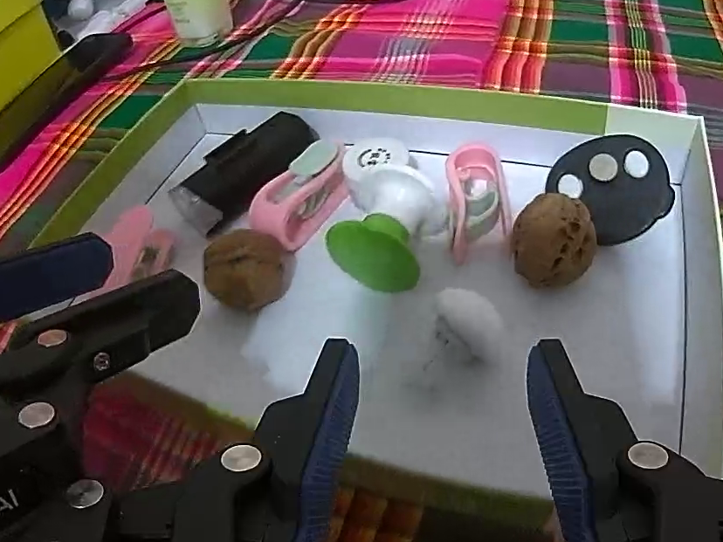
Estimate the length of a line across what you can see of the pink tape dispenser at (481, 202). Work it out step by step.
Actual size ≈ 2.2 cm
Endpoints: (449, 205), (508, 200)
Apparent size = sqrt((508 - 449)^2 + (205 - 200)^2) = 59 px
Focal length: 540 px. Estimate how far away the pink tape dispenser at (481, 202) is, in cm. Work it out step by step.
Distance from the camera = focal length * actual size / apparent size = 540 * 2.2 / 59 = 20.1 cm
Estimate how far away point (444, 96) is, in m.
0.209
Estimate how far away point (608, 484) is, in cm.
7.1
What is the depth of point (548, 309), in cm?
17.3
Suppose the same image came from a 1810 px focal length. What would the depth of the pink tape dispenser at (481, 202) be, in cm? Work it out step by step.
Distance from the camera = focal length * actual size / apparent size = 1810 * 2.2 / 59 = 67.5 cm
